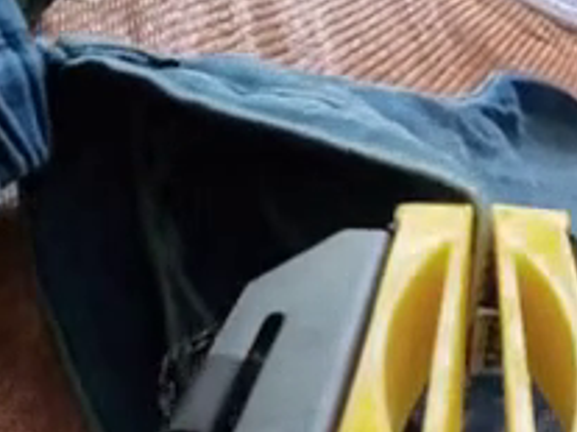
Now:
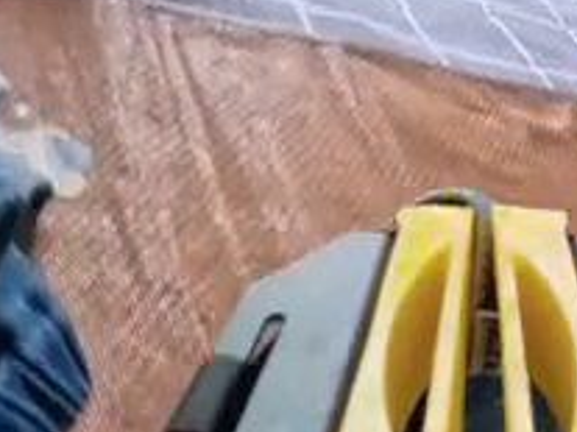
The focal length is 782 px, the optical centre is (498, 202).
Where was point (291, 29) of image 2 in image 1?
out of view
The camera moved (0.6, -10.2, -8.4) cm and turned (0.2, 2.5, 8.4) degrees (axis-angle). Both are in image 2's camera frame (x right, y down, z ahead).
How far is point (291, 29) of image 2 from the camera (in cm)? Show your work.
Same point in image 1: out of view, so can't triangulate
Depth ≈ 112.6 cm
